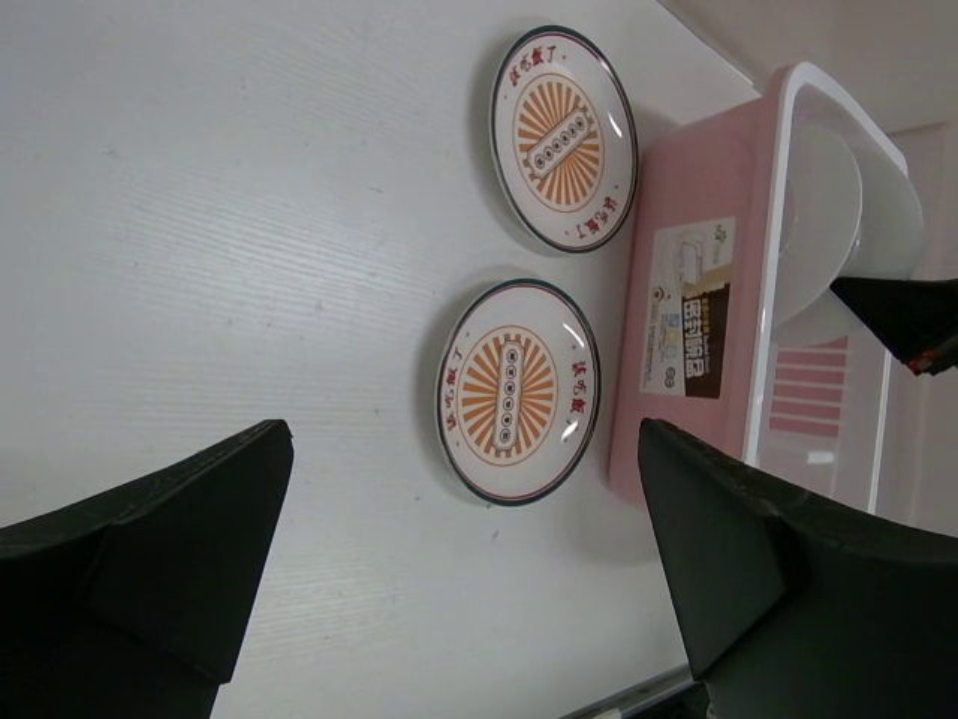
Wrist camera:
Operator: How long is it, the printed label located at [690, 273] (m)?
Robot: 0.145m
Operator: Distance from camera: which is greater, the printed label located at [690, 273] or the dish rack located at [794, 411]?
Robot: the dish rack
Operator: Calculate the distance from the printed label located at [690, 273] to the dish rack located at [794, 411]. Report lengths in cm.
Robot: 29.6cm
